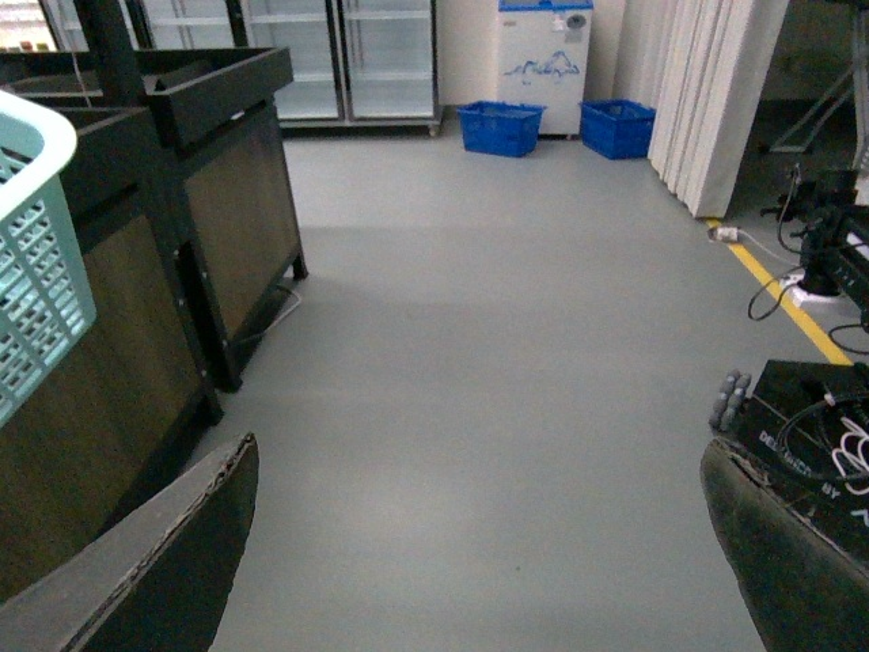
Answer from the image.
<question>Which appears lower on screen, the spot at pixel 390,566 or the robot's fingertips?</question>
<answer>the spot at pixel 390,566</answer>
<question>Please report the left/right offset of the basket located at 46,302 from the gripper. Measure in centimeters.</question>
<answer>left 26.7 cm</answer>
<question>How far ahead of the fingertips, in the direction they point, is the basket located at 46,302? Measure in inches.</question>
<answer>9.5 in</answer>
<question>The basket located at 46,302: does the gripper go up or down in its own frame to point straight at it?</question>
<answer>down</answer>
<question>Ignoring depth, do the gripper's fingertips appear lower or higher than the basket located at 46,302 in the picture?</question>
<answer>lower</answer>
